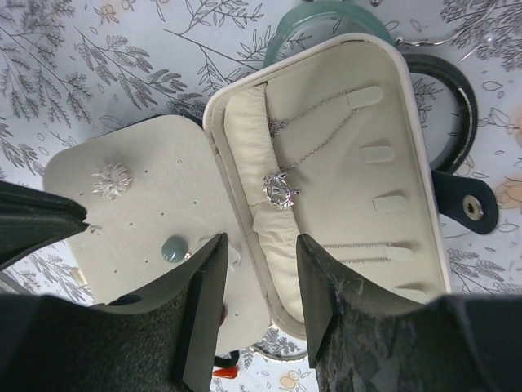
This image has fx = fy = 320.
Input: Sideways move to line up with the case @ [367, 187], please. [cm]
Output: Right 5.2 cm.
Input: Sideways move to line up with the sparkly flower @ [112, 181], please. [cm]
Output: Left 8.5 cm.
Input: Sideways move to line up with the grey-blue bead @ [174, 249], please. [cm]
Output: Left 5.2 cm.
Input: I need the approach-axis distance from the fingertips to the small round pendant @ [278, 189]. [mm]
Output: 38 mm.
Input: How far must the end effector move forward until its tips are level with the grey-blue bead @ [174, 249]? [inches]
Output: 0.7 in.
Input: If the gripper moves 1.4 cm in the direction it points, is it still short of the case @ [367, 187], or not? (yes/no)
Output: Yes.
